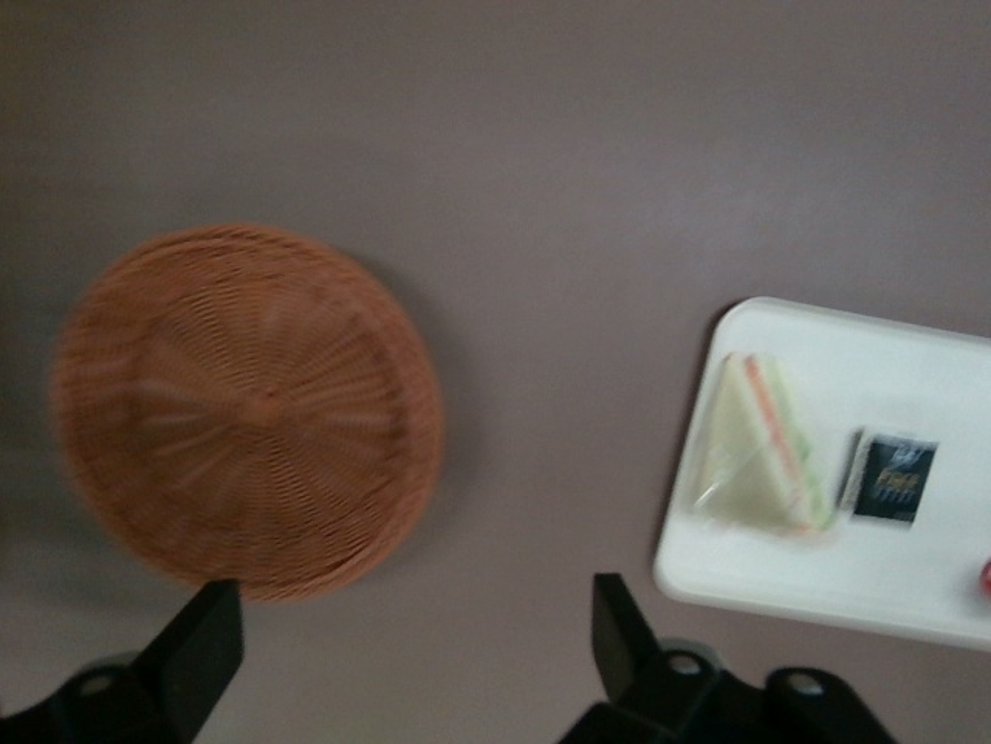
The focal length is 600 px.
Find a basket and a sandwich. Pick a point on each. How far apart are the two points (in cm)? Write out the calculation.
Basket: at (250, 409), depth: about 48.7 cm
Sandwich: at (759, 450), depth: about 50.6 cm
Gap in the image plane: about 42.4 cm
Depth gap = 50.6 - 48.7 = 1.9 cm
Distance = sqrt(gap in the image plane^2 + depth gap^2) = sqrt(42.4^2 + 1.9^2) = 42.4 cm
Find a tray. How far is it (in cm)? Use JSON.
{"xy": [805, 582], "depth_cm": 53.3}
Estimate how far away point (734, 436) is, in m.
0.503
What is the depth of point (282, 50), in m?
0.441
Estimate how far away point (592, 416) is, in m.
0.501
